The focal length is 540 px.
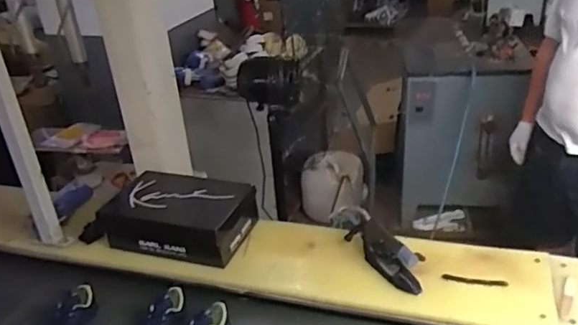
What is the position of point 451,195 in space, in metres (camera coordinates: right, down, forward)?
(0.712, 0.144, 2.331)

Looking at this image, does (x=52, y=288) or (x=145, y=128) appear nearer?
(x=52, y=288)

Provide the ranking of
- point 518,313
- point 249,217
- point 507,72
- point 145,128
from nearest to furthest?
point 518,313
point 249,217
point 145,128
point 507,72

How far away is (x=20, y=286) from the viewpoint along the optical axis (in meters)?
1.49

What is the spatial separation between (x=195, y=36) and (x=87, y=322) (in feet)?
6.33

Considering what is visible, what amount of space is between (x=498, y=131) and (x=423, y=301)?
1207 mm

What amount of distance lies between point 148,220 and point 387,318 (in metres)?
0.64

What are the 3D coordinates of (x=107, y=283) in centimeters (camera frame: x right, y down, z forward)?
(-46.1, 30.8, 136.3)

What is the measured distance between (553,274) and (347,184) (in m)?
1.47

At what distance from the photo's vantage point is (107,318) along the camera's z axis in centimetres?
125.5

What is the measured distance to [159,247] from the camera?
139.8 cm

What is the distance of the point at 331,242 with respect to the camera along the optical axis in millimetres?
1385

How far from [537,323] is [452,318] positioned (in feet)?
0.55

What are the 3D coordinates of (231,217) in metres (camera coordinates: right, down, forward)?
(-0.146, 0.139, 1.367)

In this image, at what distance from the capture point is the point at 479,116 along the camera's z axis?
2.18m

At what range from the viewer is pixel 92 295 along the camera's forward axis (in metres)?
1.30

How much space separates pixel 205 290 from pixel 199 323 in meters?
0.17

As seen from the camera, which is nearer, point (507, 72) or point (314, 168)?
point (507, 72)

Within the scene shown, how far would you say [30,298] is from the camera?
141.4 cm

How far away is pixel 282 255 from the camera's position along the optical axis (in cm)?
137.5

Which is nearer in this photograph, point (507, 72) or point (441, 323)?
point (441, 323)

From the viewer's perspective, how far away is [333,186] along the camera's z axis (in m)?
2.67

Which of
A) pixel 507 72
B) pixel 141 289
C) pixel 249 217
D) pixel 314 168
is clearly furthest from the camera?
pixel 314 168
